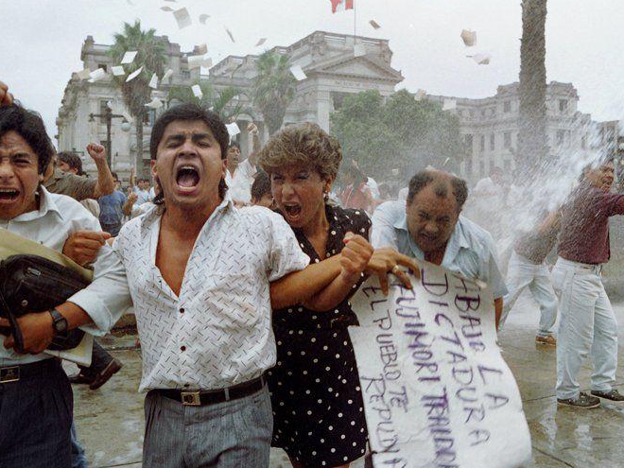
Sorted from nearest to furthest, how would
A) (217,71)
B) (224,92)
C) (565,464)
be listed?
(565,464), (224,92), (217,71)

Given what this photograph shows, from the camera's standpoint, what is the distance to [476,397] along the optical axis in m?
2.04

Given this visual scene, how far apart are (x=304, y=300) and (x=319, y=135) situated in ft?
2.58

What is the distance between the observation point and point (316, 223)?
8.46 feet

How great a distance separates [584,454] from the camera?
375cm

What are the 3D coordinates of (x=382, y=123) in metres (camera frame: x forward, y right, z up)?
(46.93, 5.35, 8.39)

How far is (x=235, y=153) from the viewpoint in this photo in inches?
229

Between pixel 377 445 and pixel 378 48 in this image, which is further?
pixel 378 48

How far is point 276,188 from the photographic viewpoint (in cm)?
254

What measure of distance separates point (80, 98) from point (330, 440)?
175ft

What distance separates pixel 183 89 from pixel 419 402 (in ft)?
103

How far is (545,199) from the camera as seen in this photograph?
8221 millimetres

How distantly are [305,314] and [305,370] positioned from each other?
22 cm

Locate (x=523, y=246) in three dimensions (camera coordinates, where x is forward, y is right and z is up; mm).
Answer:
(6373, 2192, -127)

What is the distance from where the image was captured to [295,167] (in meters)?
2.50

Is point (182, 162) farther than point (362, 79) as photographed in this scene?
No

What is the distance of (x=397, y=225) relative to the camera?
8.69 feet

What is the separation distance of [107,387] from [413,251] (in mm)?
3441

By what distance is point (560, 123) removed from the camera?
12.5 metres

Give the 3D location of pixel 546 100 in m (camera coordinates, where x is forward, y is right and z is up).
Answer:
(11.08, 4.22, 2.41)

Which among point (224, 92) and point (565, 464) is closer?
point (565, 464)

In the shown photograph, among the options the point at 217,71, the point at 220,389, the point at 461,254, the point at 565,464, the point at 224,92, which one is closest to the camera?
the point at 220,389

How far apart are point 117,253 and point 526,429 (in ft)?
4.85
